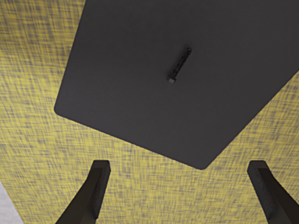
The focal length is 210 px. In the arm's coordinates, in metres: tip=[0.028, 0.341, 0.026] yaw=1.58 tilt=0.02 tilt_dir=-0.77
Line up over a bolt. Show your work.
Bolt: pixel (179, 66)
Where the gripper would land: (173, 82)
Offset right in the image ≈ 0.004 m
Offset up in the image ≈ 0.022 m
Image right, in the arm's axes = (cos(yaw), sin(yaw)) = (cos(1.58), sin(1.58)) = (-0.009, 1.000)
Image up, in the arm's axes = (-sin(yaw), cos(yaw)) = (-1.000, -0.009)
Move = offset right × image right + offset up × image up = 0.004 × (-0.009, 1.000) + 0.022 × (-1.000, -0.009) = (-0.022, 0.004) m
Goal = tip + move = (0.028, 0.341) + (-0.022, 0.004) = (0.006, 0.345) m
Distance to move = √((-0.022)² + 0.004²) = 0.022 m
Lined up already (within 0.02 m)? 0.022 ≥ 0.02, so no
